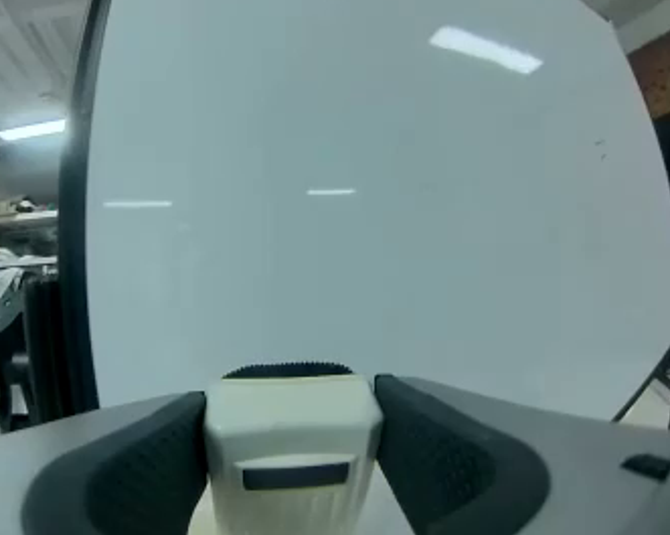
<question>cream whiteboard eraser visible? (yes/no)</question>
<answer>Yes</answer>
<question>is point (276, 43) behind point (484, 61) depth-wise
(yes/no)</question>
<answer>No</answer>
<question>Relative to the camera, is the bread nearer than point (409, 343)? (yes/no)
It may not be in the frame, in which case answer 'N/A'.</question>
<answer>N/A</answer>
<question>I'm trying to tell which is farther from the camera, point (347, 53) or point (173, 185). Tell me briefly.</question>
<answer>I think point (347, 53).</answer>
